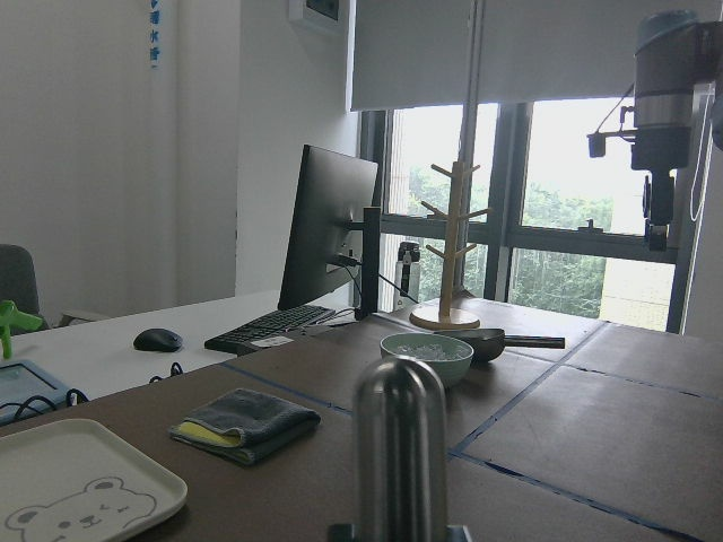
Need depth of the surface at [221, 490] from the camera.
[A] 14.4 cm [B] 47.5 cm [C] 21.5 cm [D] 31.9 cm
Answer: B
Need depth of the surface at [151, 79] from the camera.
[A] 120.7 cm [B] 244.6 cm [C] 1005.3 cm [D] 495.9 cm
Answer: B
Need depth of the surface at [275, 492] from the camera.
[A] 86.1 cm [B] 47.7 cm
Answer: B
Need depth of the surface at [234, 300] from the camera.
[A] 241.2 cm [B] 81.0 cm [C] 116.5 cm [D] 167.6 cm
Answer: D
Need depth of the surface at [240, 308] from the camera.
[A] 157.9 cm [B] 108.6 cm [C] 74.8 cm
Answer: A
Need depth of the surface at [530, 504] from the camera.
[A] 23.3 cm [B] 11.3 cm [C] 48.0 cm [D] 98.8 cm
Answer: C
